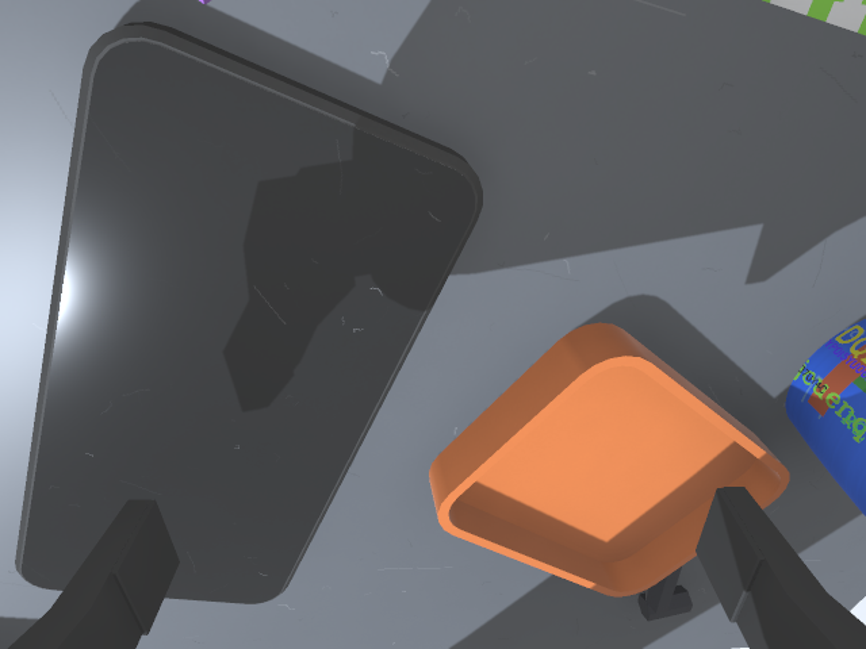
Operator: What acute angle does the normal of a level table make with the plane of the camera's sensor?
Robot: Approx. 55°.
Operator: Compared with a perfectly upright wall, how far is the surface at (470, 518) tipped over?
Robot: Approx. 0°.
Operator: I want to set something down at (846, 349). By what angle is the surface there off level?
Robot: Approx. 81°.
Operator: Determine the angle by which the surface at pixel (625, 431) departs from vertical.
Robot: Approx. 90°.
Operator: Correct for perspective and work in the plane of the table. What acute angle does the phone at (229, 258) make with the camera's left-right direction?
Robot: Approx. 65°.
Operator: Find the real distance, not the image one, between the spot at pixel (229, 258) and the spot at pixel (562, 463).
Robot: Approx. 4.3 inches.
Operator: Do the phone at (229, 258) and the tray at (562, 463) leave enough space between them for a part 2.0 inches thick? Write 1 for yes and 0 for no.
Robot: 0
